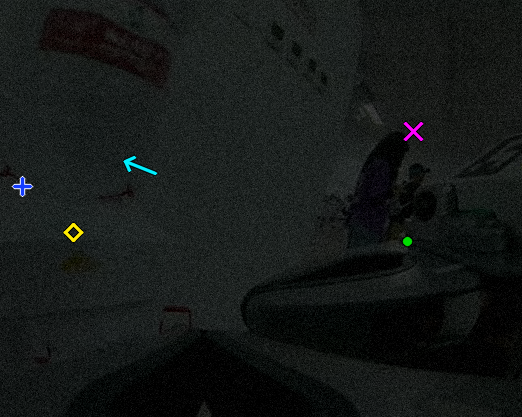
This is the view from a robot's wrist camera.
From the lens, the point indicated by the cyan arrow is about 31.8 centimeters away.
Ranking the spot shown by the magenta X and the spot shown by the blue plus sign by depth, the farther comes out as the spot shown by the magenta X.
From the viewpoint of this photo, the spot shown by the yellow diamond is 23.6 centimeters away.
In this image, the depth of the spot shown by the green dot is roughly 14.9 centimeters.
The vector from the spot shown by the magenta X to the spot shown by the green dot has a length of 651.1 centimeters.
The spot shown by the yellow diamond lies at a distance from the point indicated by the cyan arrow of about 13.3 centimeters.
